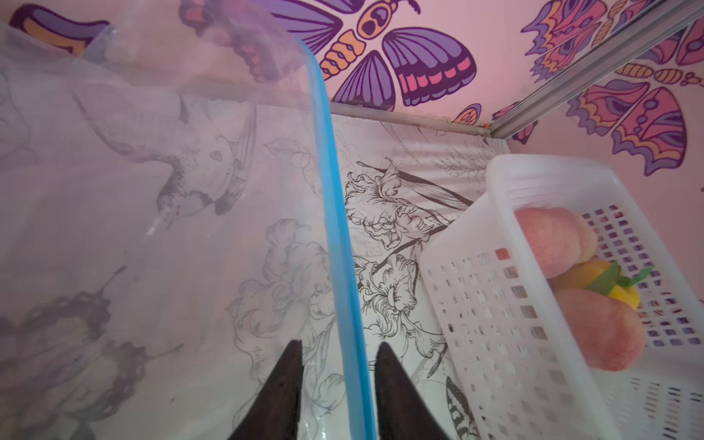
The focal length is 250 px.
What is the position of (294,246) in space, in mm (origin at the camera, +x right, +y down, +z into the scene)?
(-33, 21, 178)

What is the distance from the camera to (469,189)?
0.33m

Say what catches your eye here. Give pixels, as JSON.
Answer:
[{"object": "blue zipper", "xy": [327, 171]}]

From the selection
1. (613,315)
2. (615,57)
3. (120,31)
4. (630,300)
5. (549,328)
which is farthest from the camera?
(615,57)

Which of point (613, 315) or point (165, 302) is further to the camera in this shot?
point (613, 315)

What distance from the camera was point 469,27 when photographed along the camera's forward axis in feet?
0.86

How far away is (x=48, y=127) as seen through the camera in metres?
0.13

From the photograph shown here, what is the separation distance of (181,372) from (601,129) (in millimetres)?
599

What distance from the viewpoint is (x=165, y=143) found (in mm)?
158

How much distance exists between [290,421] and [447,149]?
0.35 m

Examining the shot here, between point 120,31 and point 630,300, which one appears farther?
point 630,300

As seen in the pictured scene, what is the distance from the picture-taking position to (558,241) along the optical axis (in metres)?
0.24

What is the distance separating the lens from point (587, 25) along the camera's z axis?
1.067ft

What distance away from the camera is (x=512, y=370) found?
15.2 centimetres

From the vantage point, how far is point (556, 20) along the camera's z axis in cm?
29.9

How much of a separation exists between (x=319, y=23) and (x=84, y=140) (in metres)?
0.18

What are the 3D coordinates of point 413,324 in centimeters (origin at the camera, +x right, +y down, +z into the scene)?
(6.1, 8.5, 20.5)

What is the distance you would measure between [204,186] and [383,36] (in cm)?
20.8
